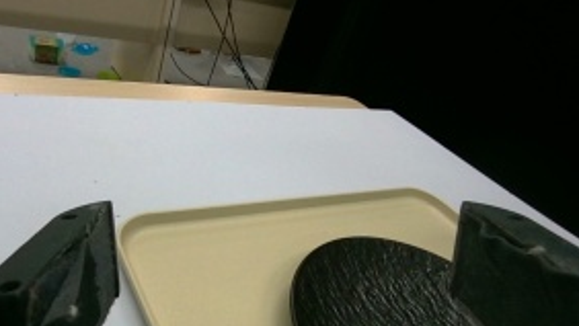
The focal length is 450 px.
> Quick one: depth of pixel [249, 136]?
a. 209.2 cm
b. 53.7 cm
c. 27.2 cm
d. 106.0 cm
b.
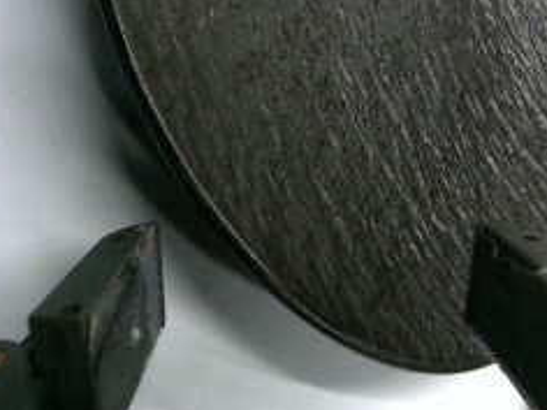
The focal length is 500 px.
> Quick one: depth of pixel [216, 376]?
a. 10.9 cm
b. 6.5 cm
a.
